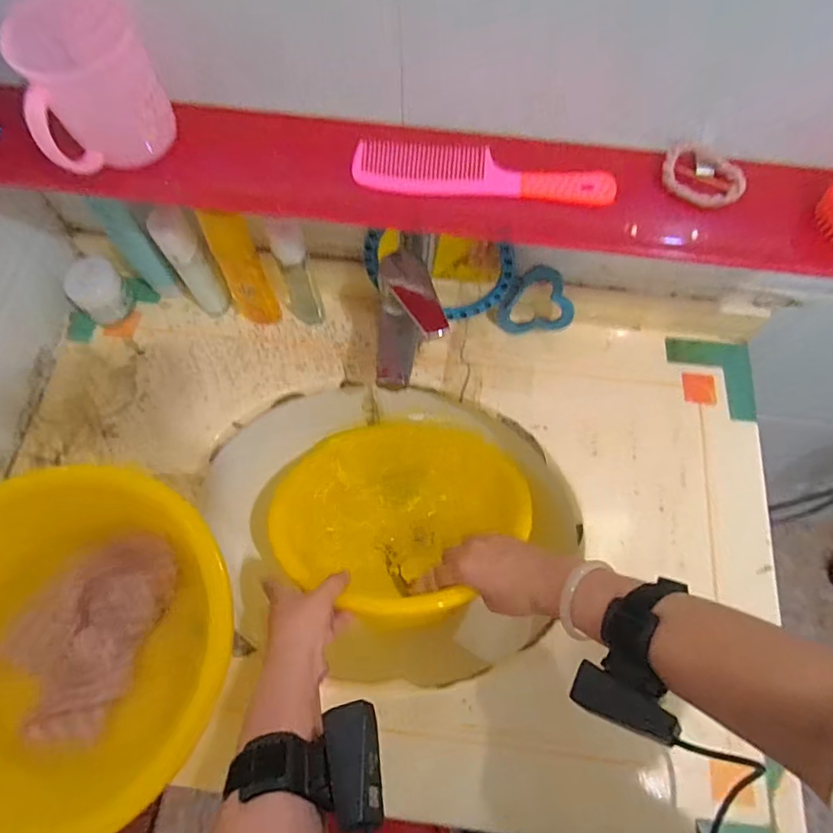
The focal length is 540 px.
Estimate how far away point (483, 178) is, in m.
0.413
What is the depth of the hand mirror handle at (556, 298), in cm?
59.5
